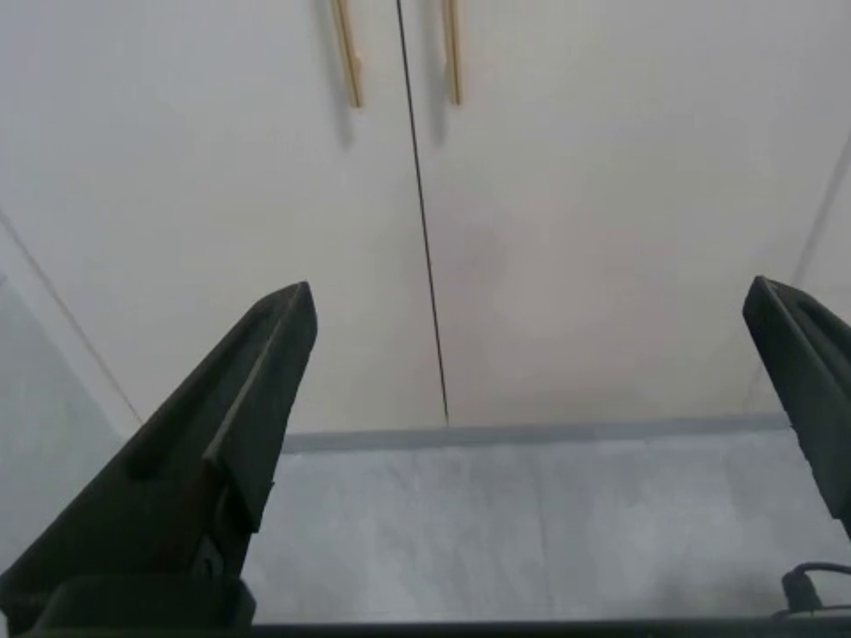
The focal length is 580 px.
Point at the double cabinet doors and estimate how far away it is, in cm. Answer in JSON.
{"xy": [405, 195], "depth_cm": 53.6}
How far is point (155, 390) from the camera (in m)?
0.694
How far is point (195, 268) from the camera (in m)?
0.575
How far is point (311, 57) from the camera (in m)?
0.446
